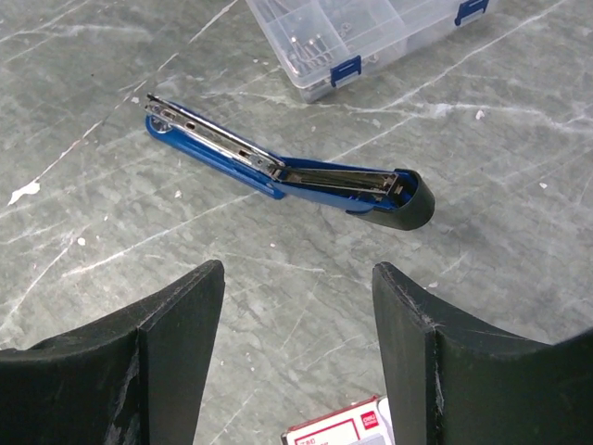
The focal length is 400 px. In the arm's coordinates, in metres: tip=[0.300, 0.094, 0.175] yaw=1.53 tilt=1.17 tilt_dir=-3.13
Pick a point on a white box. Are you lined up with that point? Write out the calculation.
White box: at (336, 39)
Where the gripper would land if lowered straight down: (334, 309)
Gap right in the picture ≈ 0.010 m
Gap up in the picture ≈ 0.209 m
Picture right, in the arm's axes = (cos(yaw), sin(yaw)) = (cos(1.53), sin(1.53)) = (0.041, 0.999)
Picture up, in the arm's axes = (-sin(yaw), cos(yaw)) = (-0.999, 0.041)
Move = gap right × picture right + gap up × picture up = 0.010 × (0.041, 0.999) + 0.209 × (-0.999, 0.041) = (-0.208, 0.019) m
New position = tip + move = (0.300, 0.094) + (-0.208, 0.019) = (0.092, 0.113) m
Length of the move = √((-0.208)² + 0.019²) = 0.209 m
Lined up (within 0.02 m)? 0.209 ≥ 0.02, so no
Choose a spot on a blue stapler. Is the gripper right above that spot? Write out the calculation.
Blue stapler: at (383, 197)
Where the gripper would land if lowered straight down: (334, 309)
Gap right in the picture ≈ 0.036 m
Gap up in the picture ≈ 0.052 m
Picture right, in the arm's axes = (cos(yaw), sin(yaw)) = (cos(1.53), sin(1.53)) = (0.041, 0.999)
Picture up, in the arm's axes = (-sin(yaw), cos(yaw)) = (-0.999, 0.041)
Move = gap right × picture right + gap up × picture up = 0.036 × (0.041, 0.999) + 0.052 × (-0.999, 0.041) = (-0.050, 0.038) m
New position = tip + move = (0.300, 0.094) + (-0.050, 0.038) = (0.250, 0.132) m
Length of the move = √((-0.050)² + 0.038²) = 0.063 m
Lined up (within 0.02 m)? 0.063 ≥ 0.02, so no
